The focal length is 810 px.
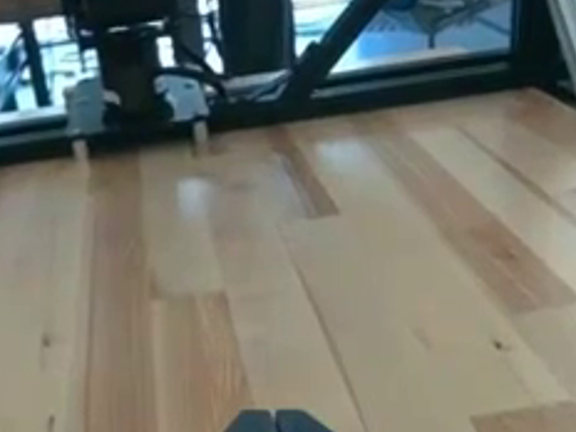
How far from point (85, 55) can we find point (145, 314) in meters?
0.36

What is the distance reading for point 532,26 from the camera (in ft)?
2.49

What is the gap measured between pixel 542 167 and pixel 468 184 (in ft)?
0.19

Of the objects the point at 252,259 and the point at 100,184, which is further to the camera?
the point at 100,184

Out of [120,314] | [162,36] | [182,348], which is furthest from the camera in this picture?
[162,36]

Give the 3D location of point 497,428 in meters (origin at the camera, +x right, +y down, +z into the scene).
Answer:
(0.088, 0.090, 0.341)

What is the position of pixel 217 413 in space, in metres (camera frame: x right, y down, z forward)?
(-0.033, 0.091, 0.363)

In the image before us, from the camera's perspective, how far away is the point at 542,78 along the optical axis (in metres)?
0.77

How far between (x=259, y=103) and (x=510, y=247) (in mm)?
317

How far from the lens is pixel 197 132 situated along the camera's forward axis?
2.346 feet

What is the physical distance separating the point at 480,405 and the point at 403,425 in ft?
0.12

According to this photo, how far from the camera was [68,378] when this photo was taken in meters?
0.40

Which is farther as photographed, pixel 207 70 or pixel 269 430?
pixel 207 70

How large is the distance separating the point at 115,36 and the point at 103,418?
16.39 inches

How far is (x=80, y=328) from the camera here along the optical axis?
1.447 ft

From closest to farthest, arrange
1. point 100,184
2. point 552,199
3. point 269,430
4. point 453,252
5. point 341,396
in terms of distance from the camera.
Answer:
1. point 269,430
2. point 341,396
3. point 453,252
4. point 552,199
5. point 100,184

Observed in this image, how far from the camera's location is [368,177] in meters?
0.61

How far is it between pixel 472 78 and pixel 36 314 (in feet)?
1.55

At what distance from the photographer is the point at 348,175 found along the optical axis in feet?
2.04

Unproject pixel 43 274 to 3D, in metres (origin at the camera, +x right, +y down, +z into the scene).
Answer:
(-0.159, 0.038, 0.508)

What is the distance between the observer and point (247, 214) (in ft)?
1.87

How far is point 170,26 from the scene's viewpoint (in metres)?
0.71

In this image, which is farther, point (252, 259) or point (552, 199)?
point (552, 199)
